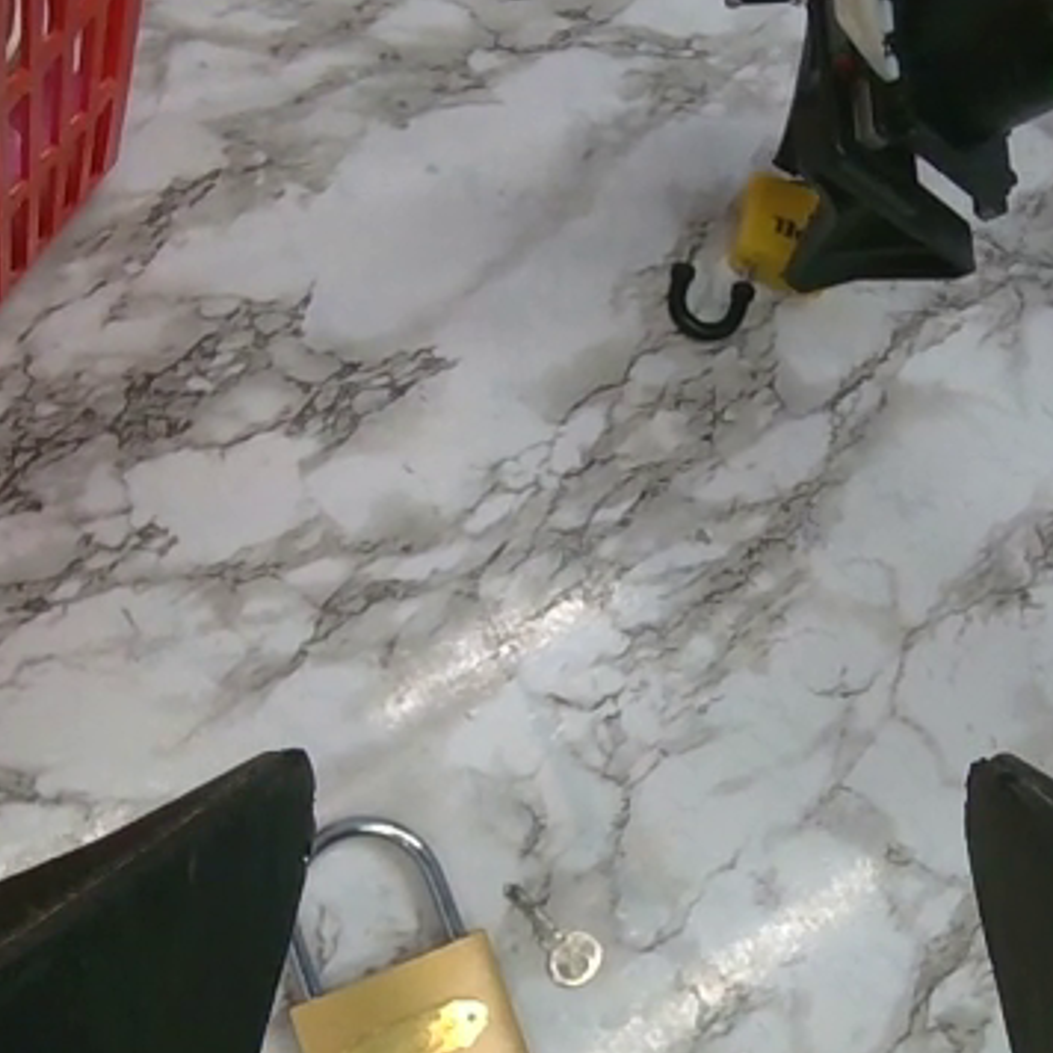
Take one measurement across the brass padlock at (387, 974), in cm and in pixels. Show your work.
Physical size: about 6.4 cm
Endpoints: (290, 1009), (485, 940)
Size in pixels = sqrt((485 - 290)^2 + (1009 - 940)^2) = 207 px
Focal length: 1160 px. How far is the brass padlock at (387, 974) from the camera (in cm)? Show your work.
Depth = focal length * physical size / size in pixels = 1160 * 6.4 / 207 = 35.9 cm
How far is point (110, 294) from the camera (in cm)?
39.7
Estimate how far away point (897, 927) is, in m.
0.46
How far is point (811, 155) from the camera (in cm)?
36.2
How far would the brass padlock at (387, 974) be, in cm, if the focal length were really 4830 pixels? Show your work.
Depth = focal length * physical size / size in pixels = 4830 * 6.4 / 207 = 149.3 cm
